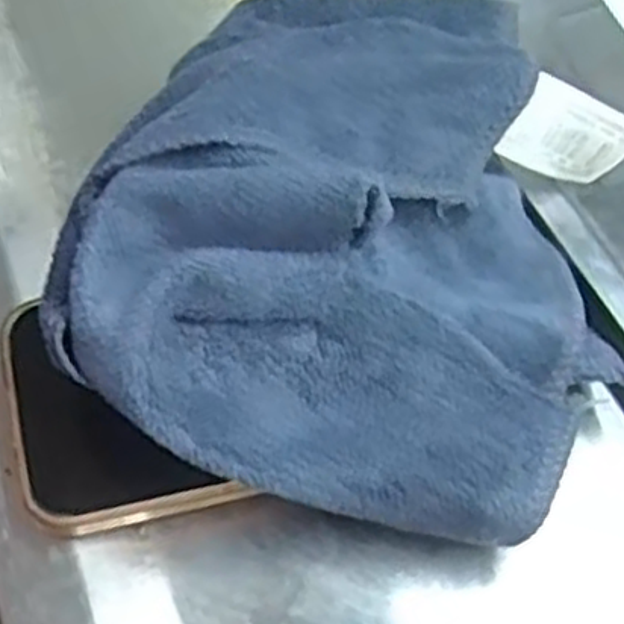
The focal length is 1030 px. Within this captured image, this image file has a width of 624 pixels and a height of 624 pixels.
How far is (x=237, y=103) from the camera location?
0.909 ft

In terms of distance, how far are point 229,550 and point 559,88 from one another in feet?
0.556

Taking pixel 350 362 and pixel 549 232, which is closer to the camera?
pixel 350 362

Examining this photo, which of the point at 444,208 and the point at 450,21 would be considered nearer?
the point at 444,208

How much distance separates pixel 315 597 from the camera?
10.99 inches

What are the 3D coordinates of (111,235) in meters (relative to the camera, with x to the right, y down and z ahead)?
(-0.051, -0.020, 0.267)

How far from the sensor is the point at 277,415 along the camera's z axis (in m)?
0.268

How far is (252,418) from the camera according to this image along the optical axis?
0.267 m

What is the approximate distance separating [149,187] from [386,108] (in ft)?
0.231

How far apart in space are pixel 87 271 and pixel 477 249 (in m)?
0.117

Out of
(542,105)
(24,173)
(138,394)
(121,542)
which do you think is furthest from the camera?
(24,173)

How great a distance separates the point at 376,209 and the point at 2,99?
18.6 cm

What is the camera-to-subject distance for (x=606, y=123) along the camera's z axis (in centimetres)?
32.4

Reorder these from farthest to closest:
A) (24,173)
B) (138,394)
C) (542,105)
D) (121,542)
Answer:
(24,173) → (542,105) → (121,542) → (138,394)

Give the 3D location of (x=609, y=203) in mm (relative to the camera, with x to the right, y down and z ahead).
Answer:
(102, -37, 355)

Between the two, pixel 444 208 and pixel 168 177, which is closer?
pixel 168 177

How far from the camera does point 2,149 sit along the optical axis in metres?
0.368

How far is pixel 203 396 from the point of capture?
26.5cm

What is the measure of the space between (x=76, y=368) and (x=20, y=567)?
6.0 cm

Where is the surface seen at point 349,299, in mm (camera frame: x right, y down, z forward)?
(10, -3, 269)

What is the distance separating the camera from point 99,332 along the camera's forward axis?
0.257 m

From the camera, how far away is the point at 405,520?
267mm
